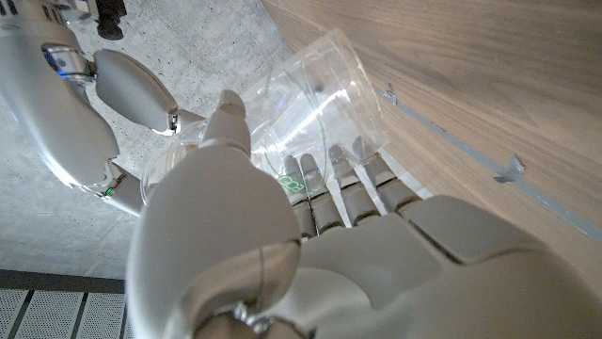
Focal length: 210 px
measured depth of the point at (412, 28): 18.3 centimetres
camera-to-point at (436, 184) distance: 40.3 centimetres
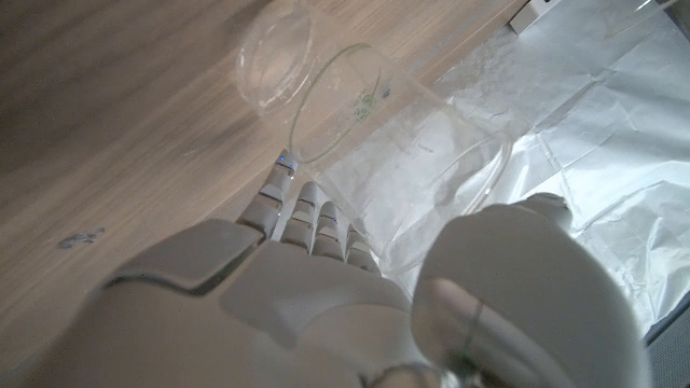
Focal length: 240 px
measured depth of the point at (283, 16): 11.7 centimetres
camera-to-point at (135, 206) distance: 18.1 centimetres
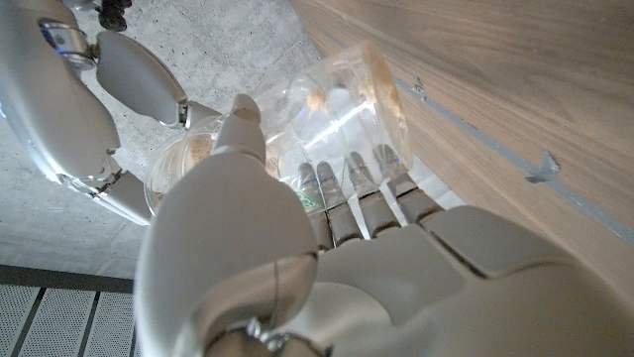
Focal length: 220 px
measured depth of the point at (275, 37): 79.5 centimetres
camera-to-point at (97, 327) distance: 106.5 centimetres
